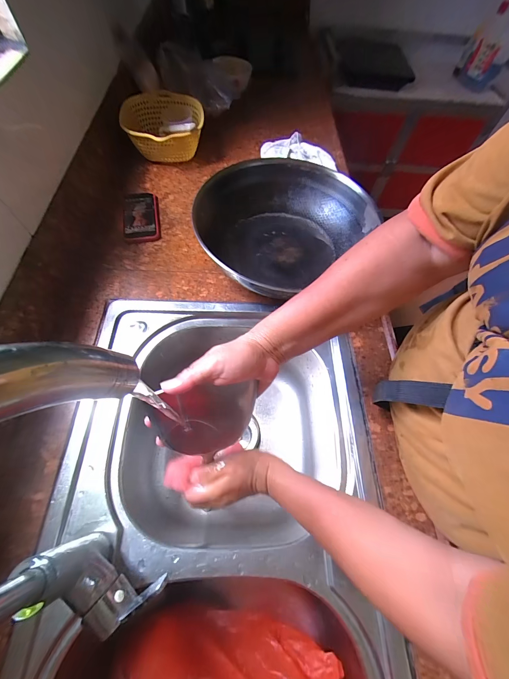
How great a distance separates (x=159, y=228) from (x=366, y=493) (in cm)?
57.4

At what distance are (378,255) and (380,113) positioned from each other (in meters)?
1.183

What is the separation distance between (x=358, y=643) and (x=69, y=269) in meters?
0.643

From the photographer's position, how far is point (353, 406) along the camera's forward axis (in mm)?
416

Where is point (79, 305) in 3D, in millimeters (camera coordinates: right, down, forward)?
(-289, -57, 448)

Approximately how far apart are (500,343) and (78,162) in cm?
67.2

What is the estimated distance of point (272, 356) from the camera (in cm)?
29.6

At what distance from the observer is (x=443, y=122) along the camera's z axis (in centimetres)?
109.9

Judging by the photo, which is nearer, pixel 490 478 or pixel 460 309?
pixel 490 478

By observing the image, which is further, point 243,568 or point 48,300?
point 48,300

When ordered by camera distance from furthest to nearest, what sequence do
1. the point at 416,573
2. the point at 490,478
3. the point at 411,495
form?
1. the point at 411,495
2. the point at 416,573
3. the point at 490,478

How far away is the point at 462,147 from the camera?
1.177m

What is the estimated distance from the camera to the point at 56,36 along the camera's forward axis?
766mm

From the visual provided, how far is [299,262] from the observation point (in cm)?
52.3

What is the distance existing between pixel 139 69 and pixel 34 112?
0.328m

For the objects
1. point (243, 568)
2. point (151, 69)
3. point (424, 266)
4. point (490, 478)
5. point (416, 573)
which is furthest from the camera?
point (151, 69)

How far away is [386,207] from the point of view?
1.424 m

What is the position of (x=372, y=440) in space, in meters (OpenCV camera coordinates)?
(0.170, 0.146, 0.391)

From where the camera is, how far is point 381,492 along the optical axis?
1.192 ft

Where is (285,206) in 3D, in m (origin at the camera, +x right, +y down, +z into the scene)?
(0.066, -0.282, 0.576)

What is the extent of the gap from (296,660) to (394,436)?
30.1 cm

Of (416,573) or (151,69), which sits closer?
(416,573)

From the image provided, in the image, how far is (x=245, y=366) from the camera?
0.895ft
